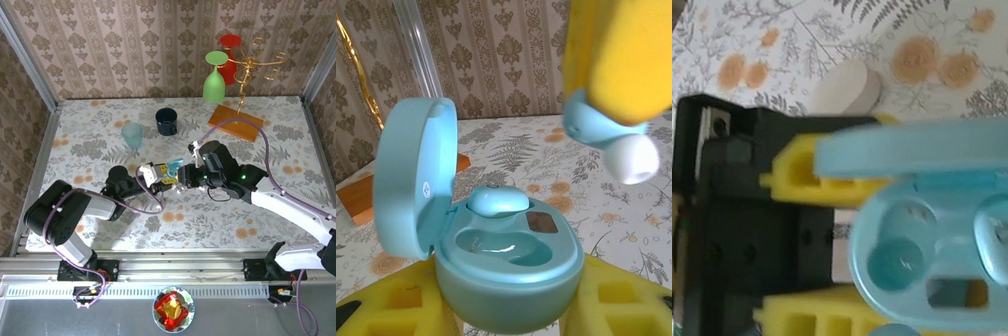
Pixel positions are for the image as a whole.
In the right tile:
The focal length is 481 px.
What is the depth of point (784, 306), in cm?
13.7
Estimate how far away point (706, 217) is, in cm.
14.9
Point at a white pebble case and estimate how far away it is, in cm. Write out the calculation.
Pixel: (850, 87)
Opposite edges: (816, 87), (880, 87)
Apparent span = 880 - 816 = 64 px
Actual span ~ 5.2 cm
Depth = focal length * actual span / apparent span = 481 * 5.2 / 64 = 39.1 cm
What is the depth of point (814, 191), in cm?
14.0
